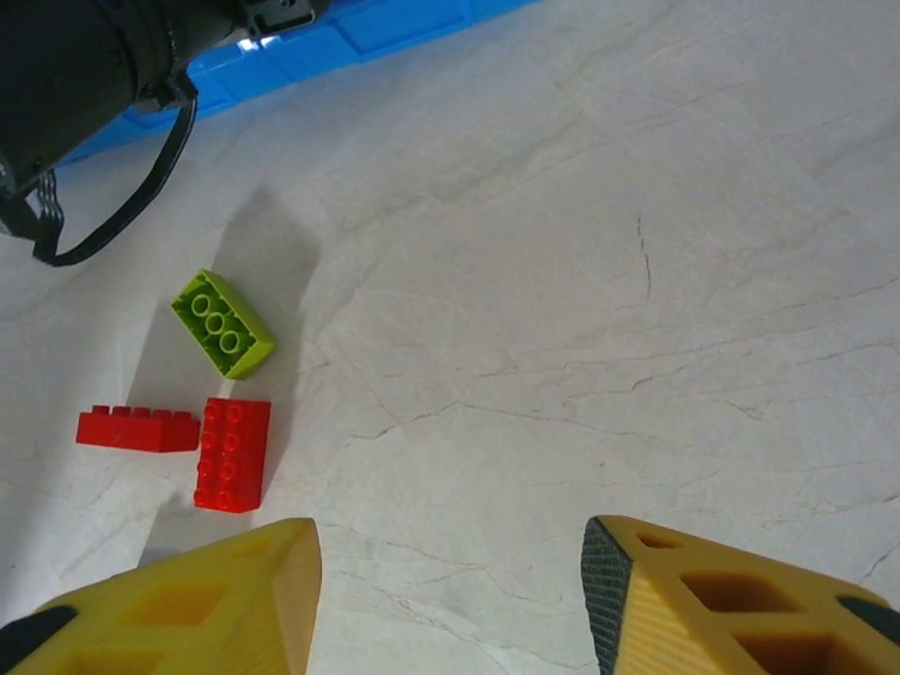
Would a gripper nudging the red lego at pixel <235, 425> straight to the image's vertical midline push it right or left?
right
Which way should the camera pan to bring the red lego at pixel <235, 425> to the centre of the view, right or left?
left
